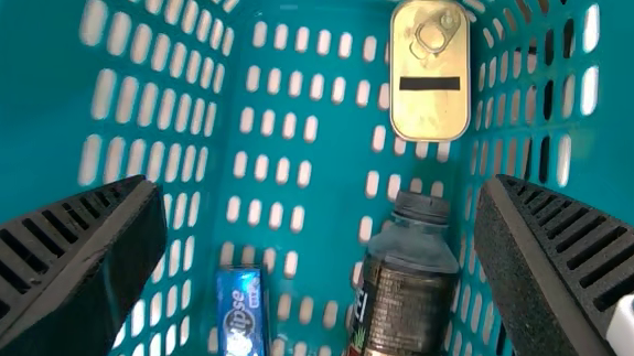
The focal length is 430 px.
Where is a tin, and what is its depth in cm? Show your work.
Location: (430, 96)
Edge pixels: (389, 69), (470, 69)
Size in pixels = 470 - 389 = 81 px
Real size ≈ 5.7 cm
Depth = focal length * real size / size in pixels = 430 * 5.7 / 81 = 30.3 cm
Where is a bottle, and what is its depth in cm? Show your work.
Location: (397, 334)
Edge pixels: (355, 301), (447, 321)
Size in pixels = sqrt((447 - 355)^2 + (321 - 301)^2) = 94 px
Real size ≈ 6.4 cm
Depth = focal length * real size / size in pixels = 430 * 6.4 / 94 = 29.3 cm
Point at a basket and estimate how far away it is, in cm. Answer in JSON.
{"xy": [53, 101], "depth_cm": 18.3}
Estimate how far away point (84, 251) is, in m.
0.083
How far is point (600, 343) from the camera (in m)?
0.065
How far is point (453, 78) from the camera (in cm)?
30.4
